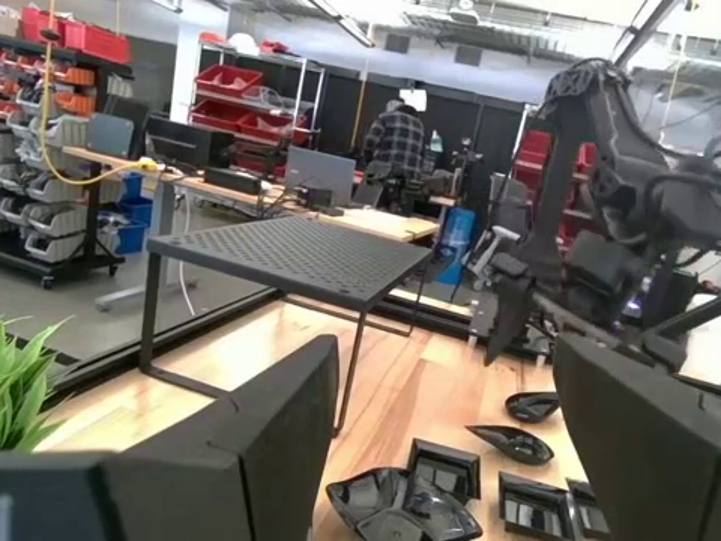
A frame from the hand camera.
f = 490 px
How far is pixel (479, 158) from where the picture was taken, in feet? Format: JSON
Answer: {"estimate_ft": 13.3}
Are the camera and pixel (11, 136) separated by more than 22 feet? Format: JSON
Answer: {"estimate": false}
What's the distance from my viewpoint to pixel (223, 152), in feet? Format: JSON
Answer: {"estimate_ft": 8.0}
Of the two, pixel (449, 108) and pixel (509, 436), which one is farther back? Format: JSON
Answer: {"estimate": "pixel (449, 108)"}
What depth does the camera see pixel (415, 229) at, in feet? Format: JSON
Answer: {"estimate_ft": 7.1}
